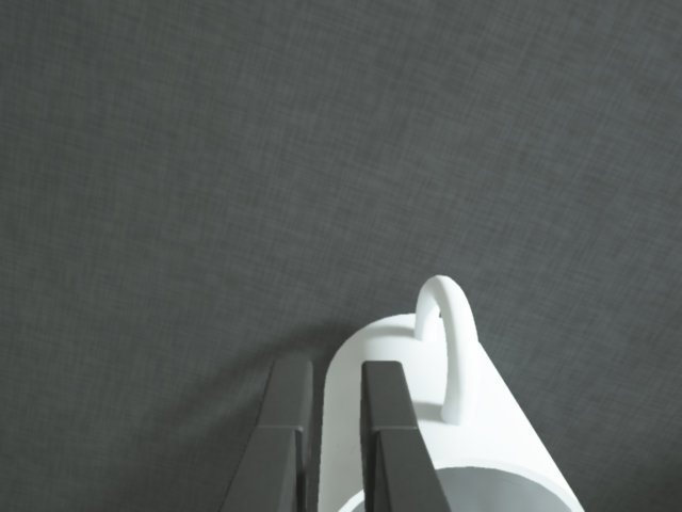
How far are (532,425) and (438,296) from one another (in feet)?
0.44

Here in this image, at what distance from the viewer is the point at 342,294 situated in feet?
0.69

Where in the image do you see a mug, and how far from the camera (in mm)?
(439, 426), 136 mm

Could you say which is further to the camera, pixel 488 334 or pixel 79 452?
pixel 79 452

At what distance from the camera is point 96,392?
0.23 meters

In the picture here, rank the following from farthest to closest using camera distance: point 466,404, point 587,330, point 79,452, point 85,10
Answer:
point 79,452
point 587,330
point 85,10
point 466,404

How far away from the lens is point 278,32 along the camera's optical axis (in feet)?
0.57

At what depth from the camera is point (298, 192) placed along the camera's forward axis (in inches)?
7.68

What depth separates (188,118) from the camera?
185 mm

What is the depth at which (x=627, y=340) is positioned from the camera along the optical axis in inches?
8.61

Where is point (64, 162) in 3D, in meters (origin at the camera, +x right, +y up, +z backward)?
(-0.123, 0.041, -0.191)

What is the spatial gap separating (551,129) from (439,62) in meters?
0.06

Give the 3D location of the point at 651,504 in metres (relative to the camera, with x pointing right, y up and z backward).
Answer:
(0.182, -0.145, -0.251)

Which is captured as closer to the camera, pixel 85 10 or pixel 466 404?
pixel 466 404

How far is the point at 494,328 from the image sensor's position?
21.6 cm

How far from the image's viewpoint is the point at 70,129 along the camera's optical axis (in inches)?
7.34

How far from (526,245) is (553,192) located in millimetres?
27

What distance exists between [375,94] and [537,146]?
0.247 feet
